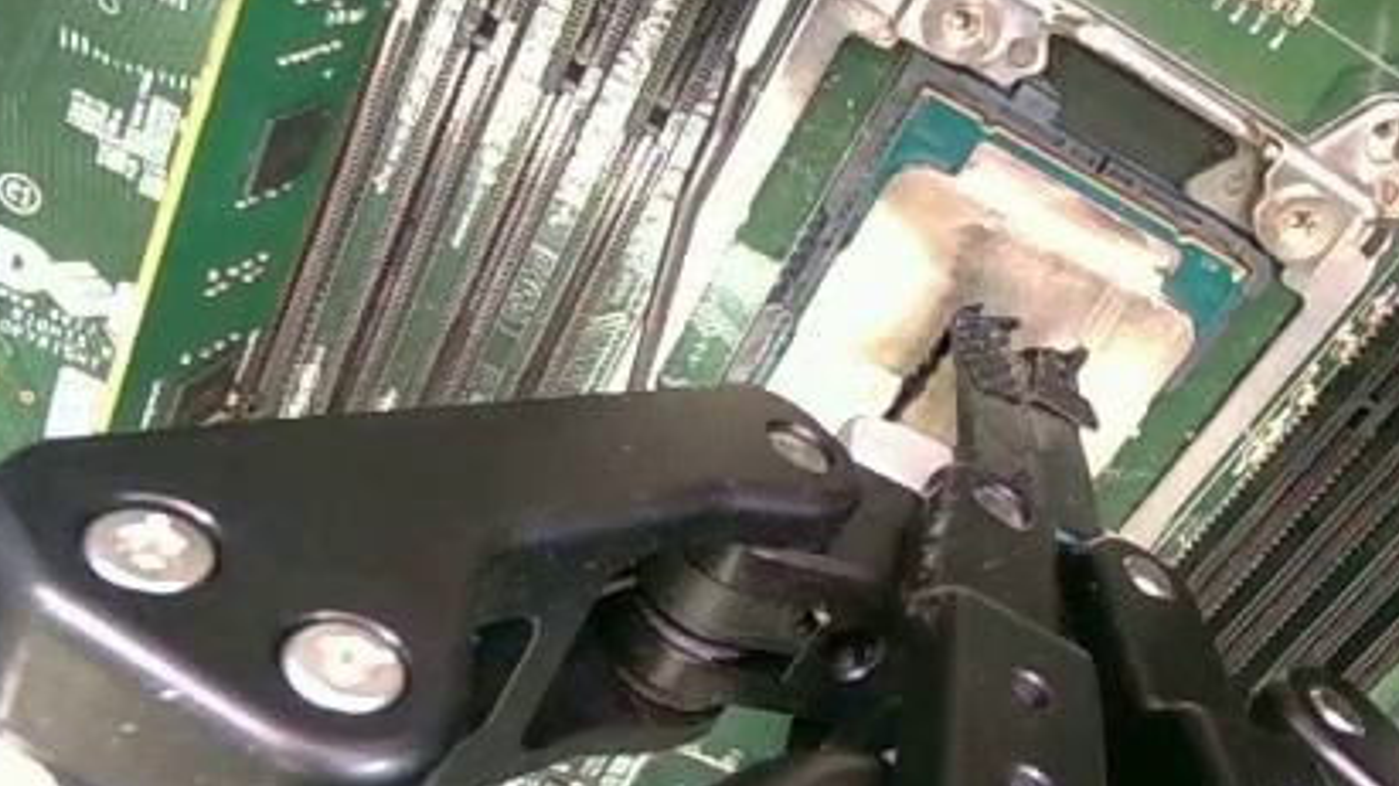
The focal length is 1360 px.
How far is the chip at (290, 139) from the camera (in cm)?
15.3
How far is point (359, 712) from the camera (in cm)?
6.7
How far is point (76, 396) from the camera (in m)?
0.178
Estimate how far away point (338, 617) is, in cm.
7.1
